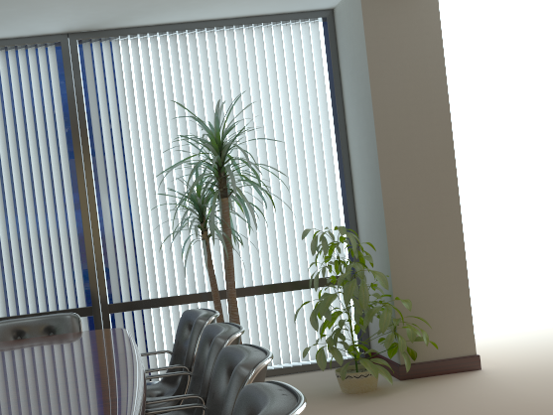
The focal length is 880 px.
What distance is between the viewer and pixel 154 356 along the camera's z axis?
24.0 feet

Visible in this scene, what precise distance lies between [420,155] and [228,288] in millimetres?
1774

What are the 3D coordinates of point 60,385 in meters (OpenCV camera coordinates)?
(-0.92, 0.76, 3.66)

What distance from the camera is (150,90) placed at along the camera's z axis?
7.38 metres

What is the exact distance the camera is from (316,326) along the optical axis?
635 cm

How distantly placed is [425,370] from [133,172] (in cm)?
287

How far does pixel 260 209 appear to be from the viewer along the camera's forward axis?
7503 millimetres

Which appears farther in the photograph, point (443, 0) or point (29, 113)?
point (443, 0)

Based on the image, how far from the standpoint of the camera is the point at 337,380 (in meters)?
6.93

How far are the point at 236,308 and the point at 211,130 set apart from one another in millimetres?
1373

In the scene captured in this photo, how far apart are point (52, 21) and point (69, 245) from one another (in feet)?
6.04

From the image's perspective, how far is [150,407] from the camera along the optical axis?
4686mm

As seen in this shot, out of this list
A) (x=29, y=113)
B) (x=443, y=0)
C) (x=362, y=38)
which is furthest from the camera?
(x=443, y=0)

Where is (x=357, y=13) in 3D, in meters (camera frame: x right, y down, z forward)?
(0.62, -1.48, 6.82)

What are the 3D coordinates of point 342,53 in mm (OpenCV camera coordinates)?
(542, -1286, 7413)

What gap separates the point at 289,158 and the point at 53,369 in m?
3.83

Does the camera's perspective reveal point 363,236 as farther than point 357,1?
Yes

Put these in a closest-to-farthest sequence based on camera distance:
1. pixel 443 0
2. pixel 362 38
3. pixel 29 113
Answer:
1. pixel 362 38
2. pixel 29 113
3. pixel 443 0

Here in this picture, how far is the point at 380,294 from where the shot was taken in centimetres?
703

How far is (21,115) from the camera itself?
719cm

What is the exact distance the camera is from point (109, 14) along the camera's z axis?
6.74 metres

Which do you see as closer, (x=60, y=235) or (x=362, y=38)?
(x=362, y=38)

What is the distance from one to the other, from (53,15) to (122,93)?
100cm
